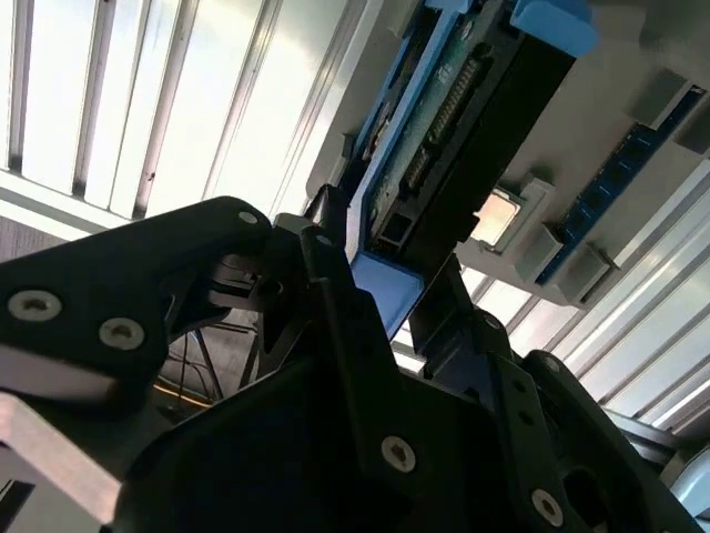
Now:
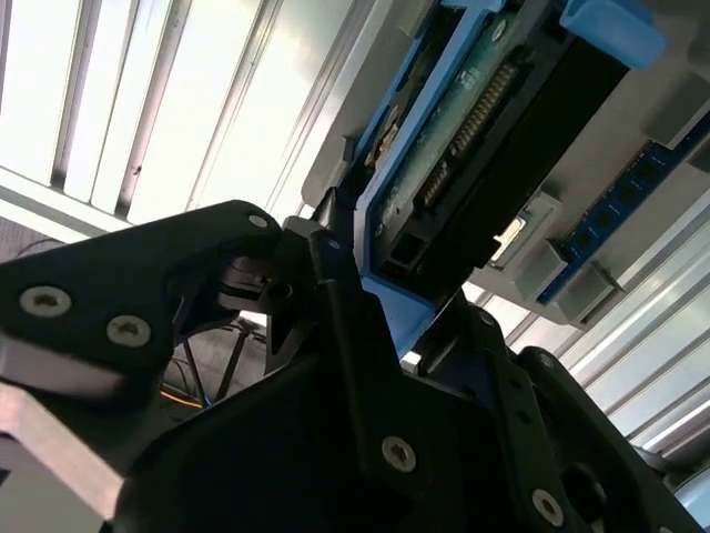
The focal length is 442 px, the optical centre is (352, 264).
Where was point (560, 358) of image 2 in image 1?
[564, 341]
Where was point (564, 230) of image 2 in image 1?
[558, 213]
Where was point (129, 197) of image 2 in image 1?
[144, 202]
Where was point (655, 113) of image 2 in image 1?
[639, 96]
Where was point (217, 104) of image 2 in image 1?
[223, 111]
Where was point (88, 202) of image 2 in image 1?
[107, 209]
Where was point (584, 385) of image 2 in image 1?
[590, 365]
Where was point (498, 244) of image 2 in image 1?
[478, 220]
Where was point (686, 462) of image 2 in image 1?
[696, 437]
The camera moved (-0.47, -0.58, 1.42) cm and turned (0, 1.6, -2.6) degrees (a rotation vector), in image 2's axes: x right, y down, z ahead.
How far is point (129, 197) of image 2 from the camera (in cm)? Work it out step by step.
Match in image 1: (144, 202)
Lens distortion: small
Without the rotation = (144, 202) rotated by (0, -1.6, 2.6) degrees = (132, 191)
Shift in y = 191 - 197 = -6 px, too small to triangulate
Depth by eye ≈ 27.6 cm
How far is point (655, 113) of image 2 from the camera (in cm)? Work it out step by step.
Match in image 1: (639, 96)
Lens distortion: small
Without the rotation = (639, 96) rotated by (0, -1.6, 2.6) degrees = (629, 112)
Shift in x = 629 - 655 = -26 px
Pixels from centre = 629 - 352 = 277 px
Depth = (focal length × move right - pixels from centre × move ahead) / shift = (442 × (-0.47) - 277 × 1.42) / (-26) = (-207.74 - 393.34) / (-26) = -601.08 / (-26) = 23.1 cm
